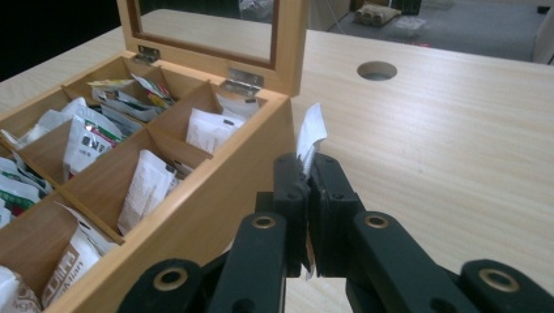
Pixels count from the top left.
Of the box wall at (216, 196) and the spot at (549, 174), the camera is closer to the box wall at (216, 196).
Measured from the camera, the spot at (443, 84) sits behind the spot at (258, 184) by 10.5 cm.
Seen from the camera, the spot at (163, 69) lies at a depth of 28.0 cm.
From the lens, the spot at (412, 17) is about 186.2 cm away.
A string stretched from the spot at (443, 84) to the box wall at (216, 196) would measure 29.8 cm.
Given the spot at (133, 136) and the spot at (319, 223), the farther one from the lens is the spot at (133, 136).
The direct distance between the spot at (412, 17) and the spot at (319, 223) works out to 219.9 cm.
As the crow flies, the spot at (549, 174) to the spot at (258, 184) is 24.0 cm.
